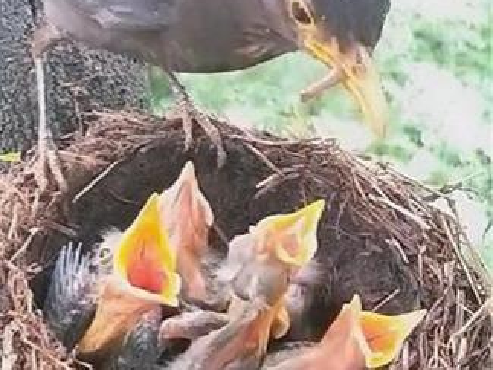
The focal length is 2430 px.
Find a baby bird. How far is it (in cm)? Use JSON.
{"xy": [188, 230], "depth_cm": 62.6}
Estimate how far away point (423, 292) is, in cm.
62.5
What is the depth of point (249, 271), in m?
0.605
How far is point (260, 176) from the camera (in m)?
0.652
